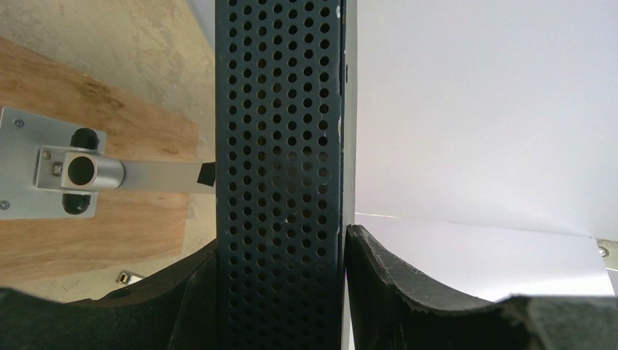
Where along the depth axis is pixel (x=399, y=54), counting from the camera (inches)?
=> approximately 21.7 inches
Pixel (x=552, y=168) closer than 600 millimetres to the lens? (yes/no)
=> no
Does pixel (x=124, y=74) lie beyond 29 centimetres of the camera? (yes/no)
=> yes
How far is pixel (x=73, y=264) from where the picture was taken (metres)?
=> approximately 0.343 metres
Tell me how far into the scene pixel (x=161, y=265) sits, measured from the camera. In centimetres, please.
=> approximately 47.7 centimetres
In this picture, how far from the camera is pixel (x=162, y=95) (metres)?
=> approximately 0.462 metres
